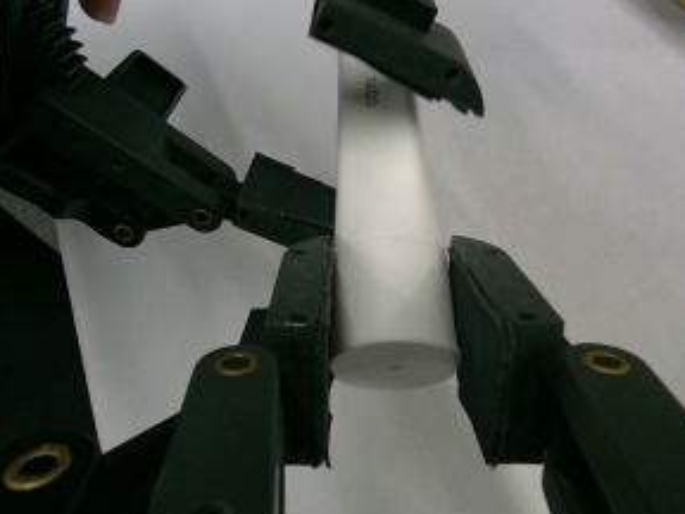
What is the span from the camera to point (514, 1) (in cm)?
21.7

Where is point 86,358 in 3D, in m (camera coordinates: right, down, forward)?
(-0.104, 0.041, 0.212)

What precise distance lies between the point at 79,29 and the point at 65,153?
22.8cm

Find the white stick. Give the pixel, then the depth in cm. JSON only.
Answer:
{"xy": [384, 198], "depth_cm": 8.8}

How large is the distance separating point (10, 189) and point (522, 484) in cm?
16.0

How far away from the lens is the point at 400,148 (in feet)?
0.312

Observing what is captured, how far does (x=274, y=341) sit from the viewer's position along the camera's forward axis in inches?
2.74

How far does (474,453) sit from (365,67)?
0.117 m

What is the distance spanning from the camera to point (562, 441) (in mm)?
67

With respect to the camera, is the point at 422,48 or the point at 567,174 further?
the point at 567,174

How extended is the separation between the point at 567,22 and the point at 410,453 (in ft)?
0.580

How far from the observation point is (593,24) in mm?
202

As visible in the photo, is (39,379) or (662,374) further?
(39,379)

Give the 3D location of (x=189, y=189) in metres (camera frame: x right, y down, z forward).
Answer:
(-0.038, -0.017, 0.127)

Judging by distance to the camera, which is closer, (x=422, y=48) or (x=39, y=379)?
(x=422, y=48)

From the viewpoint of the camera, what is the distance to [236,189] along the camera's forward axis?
5.43 inches

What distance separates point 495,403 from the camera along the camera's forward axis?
0.071m

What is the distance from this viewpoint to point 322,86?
9.06 inches
